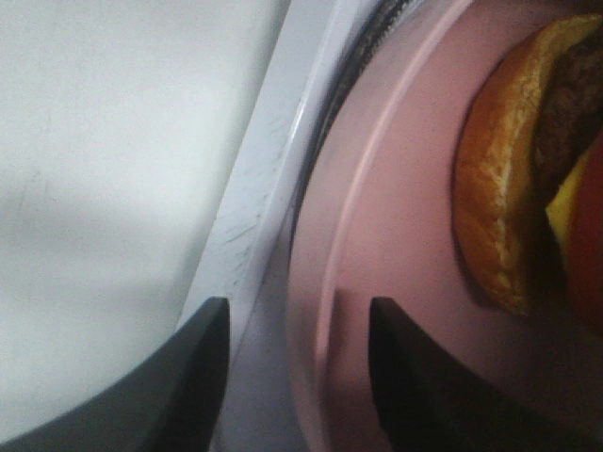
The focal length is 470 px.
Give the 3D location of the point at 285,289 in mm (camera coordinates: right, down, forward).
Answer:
(-5, 26, 148)

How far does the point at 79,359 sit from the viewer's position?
0.16 meters

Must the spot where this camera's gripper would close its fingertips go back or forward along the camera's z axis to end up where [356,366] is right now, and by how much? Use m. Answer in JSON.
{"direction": "forward", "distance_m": 0.030}

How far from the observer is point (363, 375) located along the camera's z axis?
151 mm

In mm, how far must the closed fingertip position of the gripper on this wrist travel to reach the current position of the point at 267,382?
40

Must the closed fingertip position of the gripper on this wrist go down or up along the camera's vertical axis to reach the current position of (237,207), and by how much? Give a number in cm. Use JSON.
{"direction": "up", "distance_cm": 3.1}

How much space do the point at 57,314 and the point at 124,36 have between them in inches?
3.69

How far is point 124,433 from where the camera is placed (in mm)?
62

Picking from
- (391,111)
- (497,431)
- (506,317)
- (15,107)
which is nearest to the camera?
(497,431)

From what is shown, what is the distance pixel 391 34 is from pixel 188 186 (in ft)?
0.30

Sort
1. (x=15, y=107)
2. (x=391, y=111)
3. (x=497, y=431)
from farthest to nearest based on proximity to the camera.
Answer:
(x=15, y=107)
(x=391, y=111)
(x=497, y=431)

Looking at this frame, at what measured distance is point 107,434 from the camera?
0.06 m

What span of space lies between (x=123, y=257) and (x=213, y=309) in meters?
0.07

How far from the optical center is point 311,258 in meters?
0.11

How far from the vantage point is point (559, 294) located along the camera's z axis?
0.540 ft

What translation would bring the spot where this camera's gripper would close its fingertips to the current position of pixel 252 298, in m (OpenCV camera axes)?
(-0.014, -0.005, 0.017)

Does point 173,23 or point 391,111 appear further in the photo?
point 173,23

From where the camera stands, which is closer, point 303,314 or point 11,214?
point 303,314

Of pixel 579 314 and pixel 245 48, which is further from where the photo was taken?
pixel 245 48

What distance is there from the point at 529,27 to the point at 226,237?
0.12 metres

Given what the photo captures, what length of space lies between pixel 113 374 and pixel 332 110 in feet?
0.40

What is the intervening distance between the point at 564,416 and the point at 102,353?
0.19 meters

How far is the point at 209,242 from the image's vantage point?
154 mm

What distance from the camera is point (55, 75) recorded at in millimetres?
143

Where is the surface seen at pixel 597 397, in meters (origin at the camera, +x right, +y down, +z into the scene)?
(0.128, 0.082, 0.205)

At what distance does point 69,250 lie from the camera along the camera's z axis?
15.5cm

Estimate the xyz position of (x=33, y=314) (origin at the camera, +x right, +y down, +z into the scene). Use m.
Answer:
(-0.086, 0.034, 0.153)
